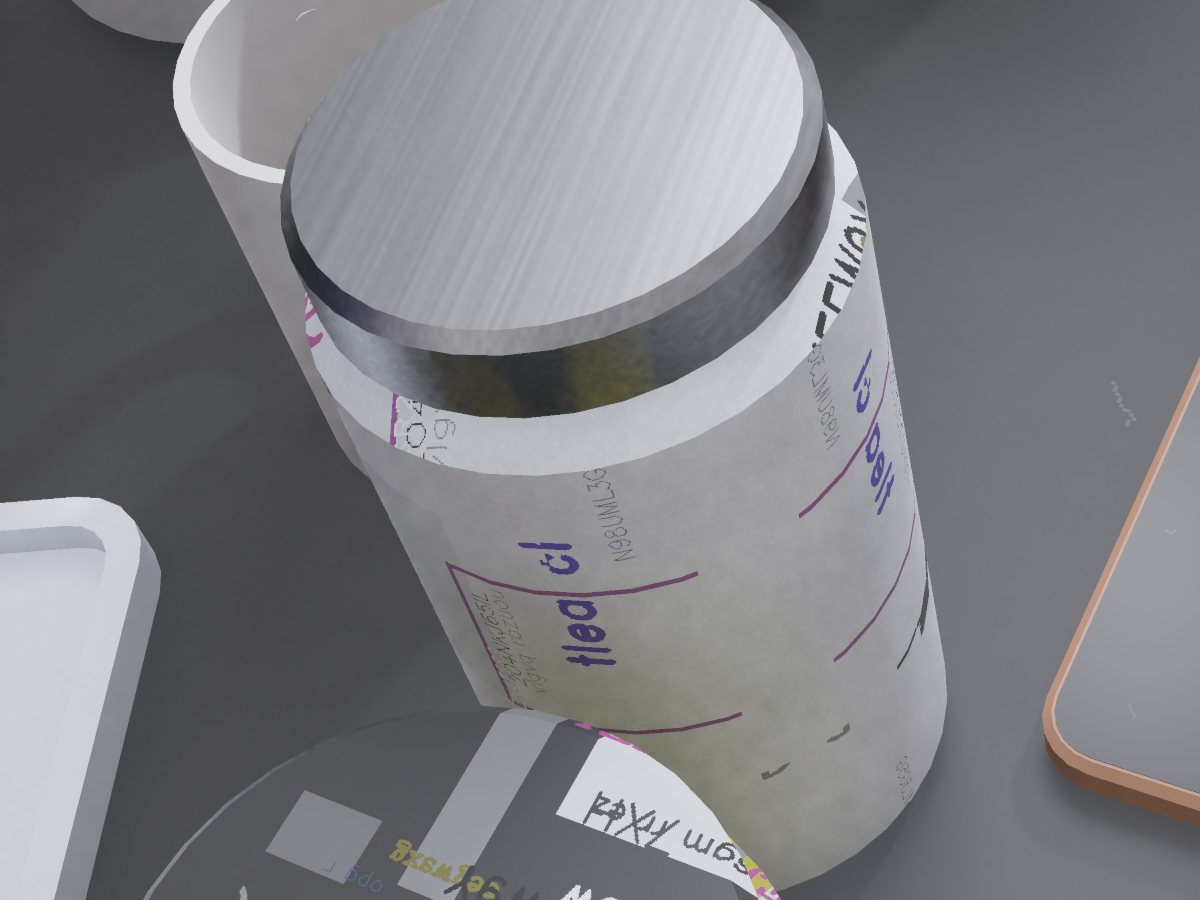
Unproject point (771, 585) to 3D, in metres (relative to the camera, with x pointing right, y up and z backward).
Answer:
(0.022, -0.017, -0.270)

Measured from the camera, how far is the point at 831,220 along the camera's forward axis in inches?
10.07

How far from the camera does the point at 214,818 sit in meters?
0.249

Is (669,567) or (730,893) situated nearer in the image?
(730,893)

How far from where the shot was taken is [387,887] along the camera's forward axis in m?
0.237

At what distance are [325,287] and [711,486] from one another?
51 millimetres

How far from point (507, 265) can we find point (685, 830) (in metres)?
0.066

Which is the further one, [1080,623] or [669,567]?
[1080,623]

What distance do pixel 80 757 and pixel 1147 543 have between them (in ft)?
0.605

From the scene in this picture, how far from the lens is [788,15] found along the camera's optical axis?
46.3cm

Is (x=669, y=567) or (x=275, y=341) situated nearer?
(x=669, y=567)

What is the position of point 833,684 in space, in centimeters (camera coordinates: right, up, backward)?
(3.2, -3.2, -29.3)

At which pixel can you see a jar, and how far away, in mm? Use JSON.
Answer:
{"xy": [634, 394], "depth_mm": 240}

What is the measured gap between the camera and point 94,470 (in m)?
0.422

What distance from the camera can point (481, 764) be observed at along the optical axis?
245mm

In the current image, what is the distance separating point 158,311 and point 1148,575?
8.50 inches

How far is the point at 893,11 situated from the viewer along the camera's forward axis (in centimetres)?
45.6

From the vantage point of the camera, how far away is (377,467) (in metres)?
0.265
